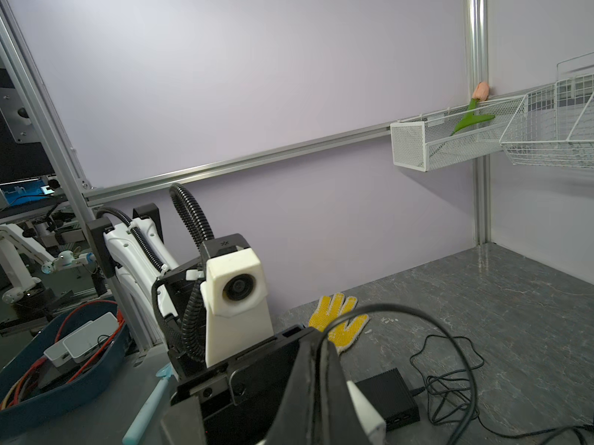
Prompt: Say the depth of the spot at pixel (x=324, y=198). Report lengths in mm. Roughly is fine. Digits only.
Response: 680

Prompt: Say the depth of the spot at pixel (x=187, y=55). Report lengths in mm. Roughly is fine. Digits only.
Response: 553

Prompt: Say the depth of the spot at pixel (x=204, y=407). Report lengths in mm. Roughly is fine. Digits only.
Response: 176

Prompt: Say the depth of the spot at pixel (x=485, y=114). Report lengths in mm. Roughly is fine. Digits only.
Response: 607

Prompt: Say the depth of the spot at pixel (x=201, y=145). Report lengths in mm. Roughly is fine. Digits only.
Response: 606

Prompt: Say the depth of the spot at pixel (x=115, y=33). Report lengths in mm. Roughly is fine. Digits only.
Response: 529

